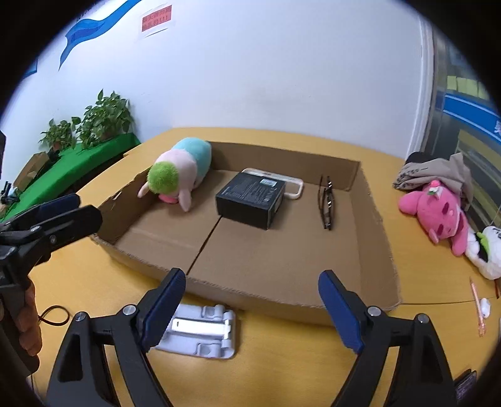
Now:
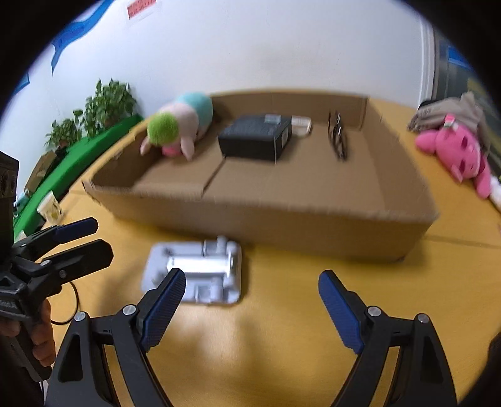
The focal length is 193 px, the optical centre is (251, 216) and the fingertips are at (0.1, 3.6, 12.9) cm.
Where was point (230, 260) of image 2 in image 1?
[227, 327]
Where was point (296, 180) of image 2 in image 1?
[284, 249]
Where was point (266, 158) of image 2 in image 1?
[259, 225]
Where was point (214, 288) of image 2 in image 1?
[214, 347]
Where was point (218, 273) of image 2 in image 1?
[217, 336]
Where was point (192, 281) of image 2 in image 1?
[194, 338]
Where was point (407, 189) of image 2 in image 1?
[381, 271]
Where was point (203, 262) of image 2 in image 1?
[204, 325]
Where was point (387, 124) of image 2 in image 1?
[374, 200]
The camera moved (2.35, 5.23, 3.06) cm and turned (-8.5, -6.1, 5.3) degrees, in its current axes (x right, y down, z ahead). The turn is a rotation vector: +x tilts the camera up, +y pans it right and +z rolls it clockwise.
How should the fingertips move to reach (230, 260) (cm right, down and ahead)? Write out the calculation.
In image 1: (227, 327)
Lens distortion: too large to triangulate
Depth ~ 17.0 cm
Right of the camera = (x - centre x) * depth / focal length = (230 - 251) * 17.0 / 193 = -1.8 cm
Down from the camera = (y - centre y) * depth / focal length = (260 - 216) * 17.0 / 193 = 3.9 cm
From the fingertips = (right, down, depth) - fingertips = (-1.8, 3.9, 17.0) - (0.1, 3.6, 12.9) = (-1.9, 0.3, 4.1) cm
Between the fingers? no
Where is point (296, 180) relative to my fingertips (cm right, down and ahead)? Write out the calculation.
In image 1: (284, 249)
Lens distortion: too large to triangulate
Depth ~ 26.0 cm
Right of the camera ~ 6.2 cm
Down from the camera ~ -5.0 cm
From the fingertips = (right, down, depth) - fingertips = (6.2, -5.0, 26.0) - (0.1, 3.6, 12.9) = (6.1, -8.6, 13.1) cm
Between the fingers? no
